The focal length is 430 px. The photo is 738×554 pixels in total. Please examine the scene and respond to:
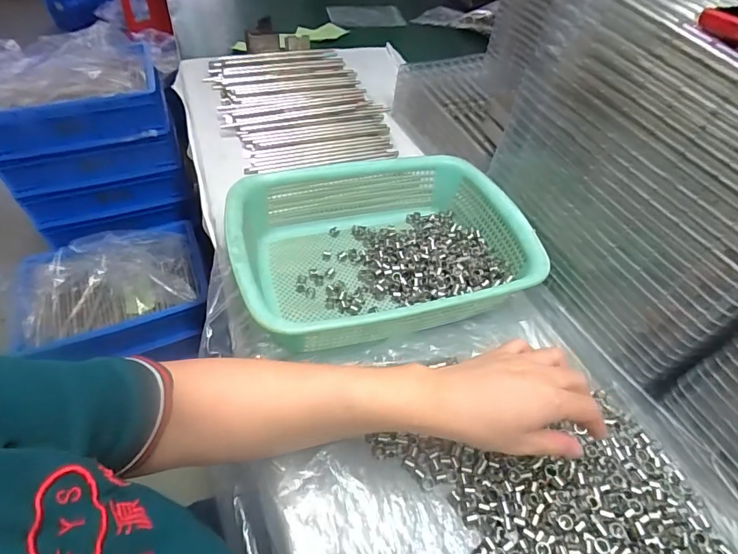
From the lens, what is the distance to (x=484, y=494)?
33.9cm

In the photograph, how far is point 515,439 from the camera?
294 mm

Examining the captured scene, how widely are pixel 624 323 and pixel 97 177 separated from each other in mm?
1192

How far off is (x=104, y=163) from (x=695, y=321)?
1216 mm

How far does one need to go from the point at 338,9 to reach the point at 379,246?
0.824 m

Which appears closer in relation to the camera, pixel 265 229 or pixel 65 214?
pixel 265 229

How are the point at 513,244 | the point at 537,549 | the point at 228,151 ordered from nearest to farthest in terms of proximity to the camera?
the point at 537,549
the point at 513,244
the point at 228,151

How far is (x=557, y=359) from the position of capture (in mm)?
333

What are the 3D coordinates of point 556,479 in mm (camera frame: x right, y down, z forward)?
(149, 161, 344)

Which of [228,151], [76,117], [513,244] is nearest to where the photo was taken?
[513,244]

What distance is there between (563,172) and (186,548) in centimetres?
41.5

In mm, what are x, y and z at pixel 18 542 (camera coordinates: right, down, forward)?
(-135, 102, 167)

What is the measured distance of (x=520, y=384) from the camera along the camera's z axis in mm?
303

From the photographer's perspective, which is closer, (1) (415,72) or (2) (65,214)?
(1) (415,72)

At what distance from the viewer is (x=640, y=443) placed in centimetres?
37.7

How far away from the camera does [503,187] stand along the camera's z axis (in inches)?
19.44

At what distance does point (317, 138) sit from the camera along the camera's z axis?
0.666 m

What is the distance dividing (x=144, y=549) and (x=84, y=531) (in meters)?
0.030

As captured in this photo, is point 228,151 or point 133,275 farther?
point 133,275

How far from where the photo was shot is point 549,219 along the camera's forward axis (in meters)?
0.446

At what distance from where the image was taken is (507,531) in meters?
0.324

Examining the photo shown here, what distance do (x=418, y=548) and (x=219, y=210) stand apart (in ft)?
1.416

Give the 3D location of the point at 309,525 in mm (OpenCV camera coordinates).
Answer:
(-44, 184, 320)
